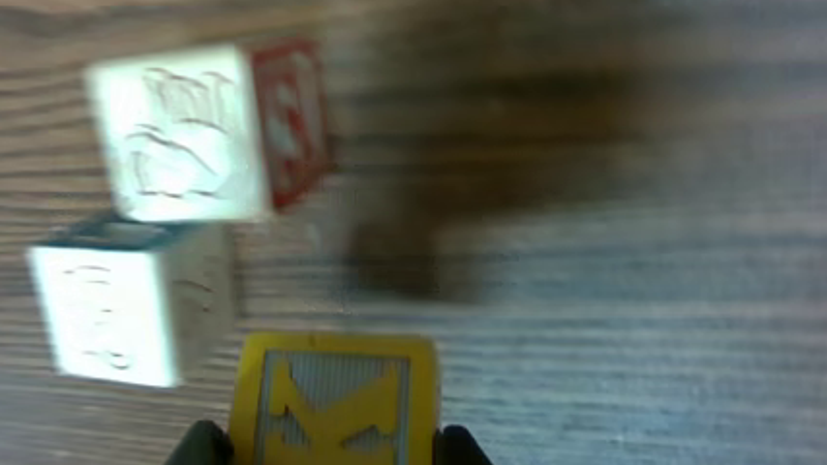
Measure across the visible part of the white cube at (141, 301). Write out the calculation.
True size: about 4.2 cm
Edge pixels: (37, 291), (232, 310)
Size in the image = sqrt((232 - 37)^2 + (310 - 291)^2) = 196 px
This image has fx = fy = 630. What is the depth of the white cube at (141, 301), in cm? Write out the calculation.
Distance from the camera = focal length * true size / size in the image = 630 * 4.2 / 196 = 13.5 cm
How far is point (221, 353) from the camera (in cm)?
16.2
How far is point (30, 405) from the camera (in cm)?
19.2
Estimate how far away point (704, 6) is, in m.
0.105
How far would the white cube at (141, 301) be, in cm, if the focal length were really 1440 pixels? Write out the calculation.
Distance from the camera = focal length * true size / size in the image = 1440 * 4.2 / 196 = 30.9 cm
